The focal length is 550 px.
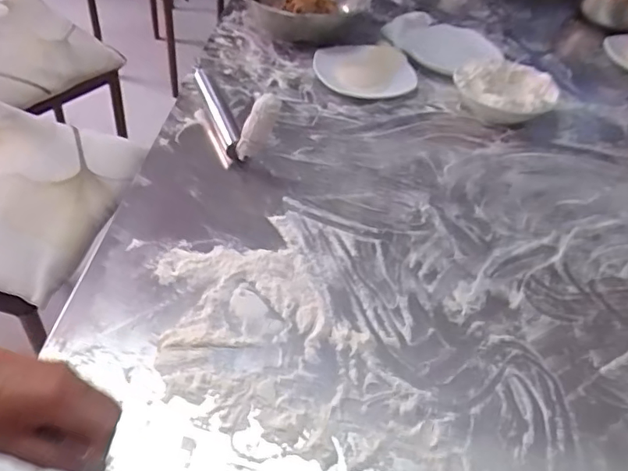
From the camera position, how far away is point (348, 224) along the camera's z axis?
0.750 metres

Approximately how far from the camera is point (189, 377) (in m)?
0.562

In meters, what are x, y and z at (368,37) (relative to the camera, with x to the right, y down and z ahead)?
(0.113, -0.412, 1.147)

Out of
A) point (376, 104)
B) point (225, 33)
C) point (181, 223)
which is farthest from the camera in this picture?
point (225, 33)

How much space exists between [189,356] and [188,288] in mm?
93

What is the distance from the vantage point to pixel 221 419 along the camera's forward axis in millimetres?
538

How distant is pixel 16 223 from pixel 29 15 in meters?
0.711

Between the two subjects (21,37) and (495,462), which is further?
(21,37)

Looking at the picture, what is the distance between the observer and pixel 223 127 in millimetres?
855

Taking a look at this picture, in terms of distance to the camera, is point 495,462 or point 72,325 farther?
point 72,325

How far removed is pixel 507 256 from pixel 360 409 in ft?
1.007

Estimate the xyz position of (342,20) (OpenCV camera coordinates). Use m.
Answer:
(0.054, -0.415, 1.061)

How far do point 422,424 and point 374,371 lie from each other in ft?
0.235

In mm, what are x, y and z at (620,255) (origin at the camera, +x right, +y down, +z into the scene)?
(415, 27, 763)

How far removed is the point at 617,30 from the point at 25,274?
1.322 m

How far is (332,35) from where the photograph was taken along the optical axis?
42.63 inches

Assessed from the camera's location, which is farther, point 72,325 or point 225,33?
point 225,33

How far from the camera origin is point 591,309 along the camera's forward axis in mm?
692

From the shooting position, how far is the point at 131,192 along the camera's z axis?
753mm

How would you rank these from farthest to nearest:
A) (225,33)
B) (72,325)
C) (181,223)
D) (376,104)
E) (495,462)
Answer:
(225,33) → (376,104) → (181,223) → (72,325) → (495,462)

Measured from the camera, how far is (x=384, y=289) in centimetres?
67.4

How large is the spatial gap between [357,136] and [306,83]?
169 mm

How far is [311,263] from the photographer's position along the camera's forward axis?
2.284ft
